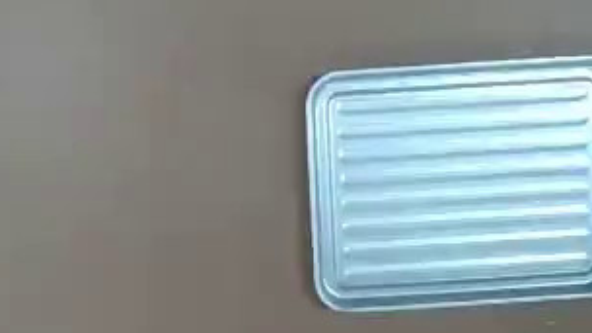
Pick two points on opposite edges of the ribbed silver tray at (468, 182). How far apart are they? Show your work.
Physical span ≈ 19.6 cm
Opposite edges: (464, 64), (476, 301)
Span in the image = √((476 − 464)² + (301 − 64)²) = 237 px
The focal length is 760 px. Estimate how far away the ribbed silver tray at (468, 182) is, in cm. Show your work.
Distance = focal length × physical span / span in the image = 760 × 19.6 / 237 = 62.9 cm
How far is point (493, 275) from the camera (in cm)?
63.2
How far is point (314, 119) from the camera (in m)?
0.604
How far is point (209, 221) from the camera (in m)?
0.632
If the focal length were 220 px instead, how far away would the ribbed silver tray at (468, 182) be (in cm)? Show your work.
Distance = focal length × physical span / span in the image = 220 × 19.6 / 237 = 18.2 cm
